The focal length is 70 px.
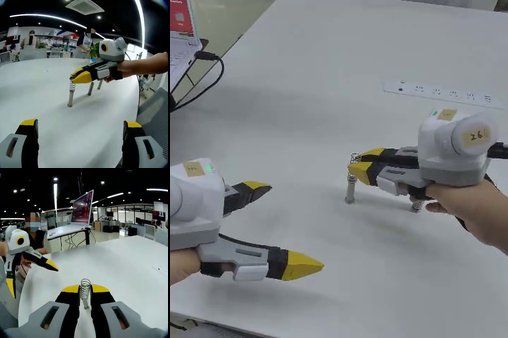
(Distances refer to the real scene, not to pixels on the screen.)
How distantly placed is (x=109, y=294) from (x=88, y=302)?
0.131 metres

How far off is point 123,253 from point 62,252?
0.406 meters

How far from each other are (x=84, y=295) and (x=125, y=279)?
18.7 centimetres

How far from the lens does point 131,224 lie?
154.41 inches

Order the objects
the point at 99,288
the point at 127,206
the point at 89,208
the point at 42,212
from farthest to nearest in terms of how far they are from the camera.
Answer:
the point at 42,212, the point at 127,206, the point at 89,208, the point at 99,288

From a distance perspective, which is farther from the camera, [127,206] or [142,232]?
[127,206]

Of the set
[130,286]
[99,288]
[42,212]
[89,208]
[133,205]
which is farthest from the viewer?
[42,212]

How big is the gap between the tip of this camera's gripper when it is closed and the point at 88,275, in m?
0.150

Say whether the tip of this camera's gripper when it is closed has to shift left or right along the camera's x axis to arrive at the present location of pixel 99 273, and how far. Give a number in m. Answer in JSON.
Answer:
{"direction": "right", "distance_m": 0.058}

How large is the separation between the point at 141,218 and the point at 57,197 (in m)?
5.807

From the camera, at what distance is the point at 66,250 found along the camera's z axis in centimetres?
52.0

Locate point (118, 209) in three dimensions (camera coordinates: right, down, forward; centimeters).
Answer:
(279.3, -362.6, 475.1)

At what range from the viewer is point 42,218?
468.6 centimetres

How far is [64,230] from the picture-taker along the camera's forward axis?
0.430 meters

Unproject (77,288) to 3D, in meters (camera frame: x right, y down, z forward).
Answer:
(-0.008, 0.048, 0.095)

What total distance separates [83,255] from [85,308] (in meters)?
0.305

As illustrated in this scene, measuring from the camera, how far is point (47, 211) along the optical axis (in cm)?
462.6

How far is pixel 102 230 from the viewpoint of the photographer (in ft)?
15.516

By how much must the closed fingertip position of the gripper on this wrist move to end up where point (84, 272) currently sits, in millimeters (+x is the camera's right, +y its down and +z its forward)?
(-1, 16, 166)

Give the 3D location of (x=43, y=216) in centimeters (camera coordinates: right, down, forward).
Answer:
(-319.8, -297.6, 463.4)

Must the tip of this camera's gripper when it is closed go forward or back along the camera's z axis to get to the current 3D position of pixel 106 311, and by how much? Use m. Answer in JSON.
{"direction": "back", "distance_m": 0.081}

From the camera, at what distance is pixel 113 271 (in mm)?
282

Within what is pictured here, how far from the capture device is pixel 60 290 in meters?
0.214

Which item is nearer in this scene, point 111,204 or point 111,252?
point 111,252

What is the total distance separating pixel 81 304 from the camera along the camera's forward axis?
16.9 centimetres

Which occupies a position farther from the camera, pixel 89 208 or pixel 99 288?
pixel 89 208

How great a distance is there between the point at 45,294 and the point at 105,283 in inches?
8.11
